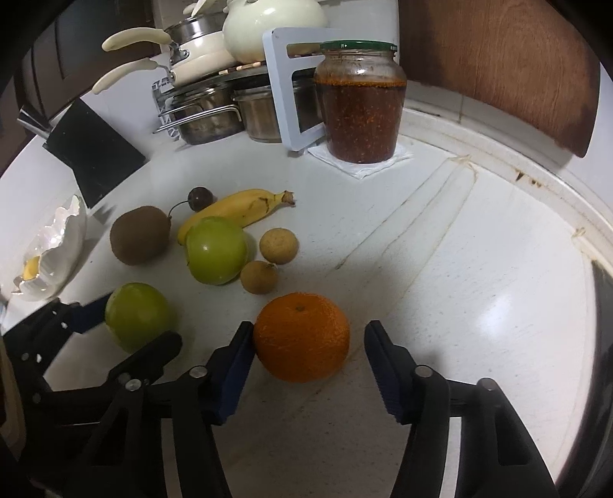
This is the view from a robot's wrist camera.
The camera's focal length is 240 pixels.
depth reading for the green fruit at (215, 243): 5.6 inches
the orange at (301, 332) to the banana at (245, 206) dist: 5.0 inches
width (the orange): 1.7 inches
